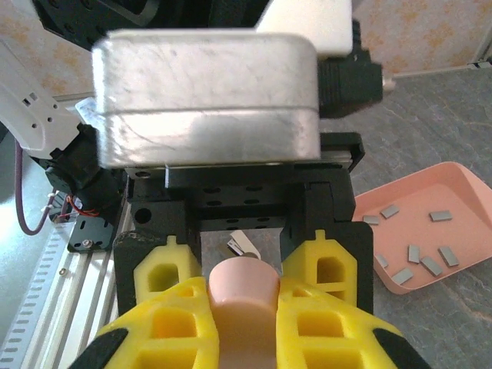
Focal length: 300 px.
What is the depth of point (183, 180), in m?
0.111
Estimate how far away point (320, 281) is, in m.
0.117
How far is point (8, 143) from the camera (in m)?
0.623
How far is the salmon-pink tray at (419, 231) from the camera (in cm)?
37.5
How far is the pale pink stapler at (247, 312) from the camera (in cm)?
7.1
